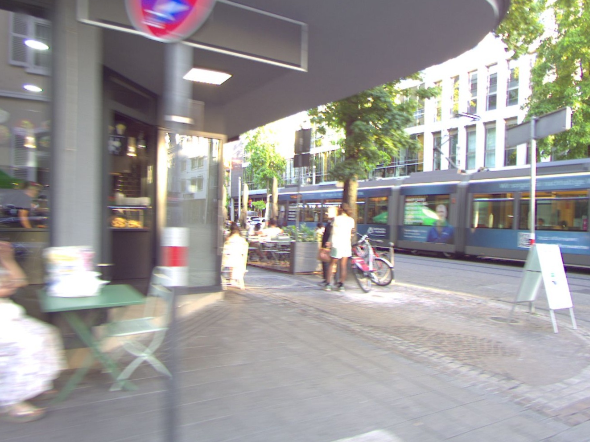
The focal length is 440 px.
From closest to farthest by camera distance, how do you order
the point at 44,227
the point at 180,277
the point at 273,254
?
the point at 44,227, the point at 180,277, the point at 273,254

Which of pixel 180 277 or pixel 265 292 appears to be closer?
pixel 180 277

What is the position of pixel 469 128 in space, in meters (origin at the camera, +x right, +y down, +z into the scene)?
(11.43, -5.87, 29.54)

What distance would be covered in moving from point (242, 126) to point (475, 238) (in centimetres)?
1019

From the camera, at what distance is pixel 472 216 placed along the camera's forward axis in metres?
16.7

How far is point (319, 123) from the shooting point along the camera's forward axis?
1013 cm

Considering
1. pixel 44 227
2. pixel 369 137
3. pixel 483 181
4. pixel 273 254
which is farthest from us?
pixel 483 181

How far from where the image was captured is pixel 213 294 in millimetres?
6696

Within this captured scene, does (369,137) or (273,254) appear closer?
(369,137)

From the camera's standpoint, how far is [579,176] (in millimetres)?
13830

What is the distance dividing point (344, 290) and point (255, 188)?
45443 millimetres

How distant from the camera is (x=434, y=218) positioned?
18117mm

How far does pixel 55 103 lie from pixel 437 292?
25.0 feet

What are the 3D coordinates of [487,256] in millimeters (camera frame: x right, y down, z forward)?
(7635, 1366, 17913)

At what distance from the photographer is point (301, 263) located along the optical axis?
1138 centimetres

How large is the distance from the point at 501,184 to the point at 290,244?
8.86 m

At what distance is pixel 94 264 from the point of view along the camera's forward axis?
4.33 metres

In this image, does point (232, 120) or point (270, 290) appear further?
point (232, 120)

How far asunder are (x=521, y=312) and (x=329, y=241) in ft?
11.2

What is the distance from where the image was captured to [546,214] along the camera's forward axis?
293 inches

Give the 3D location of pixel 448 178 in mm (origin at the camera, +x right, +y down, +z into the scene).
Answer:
(6063, -1599, 17746)

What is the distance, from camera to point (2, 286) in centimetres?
318

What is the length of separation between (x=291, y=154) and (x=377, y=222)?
1044 cm
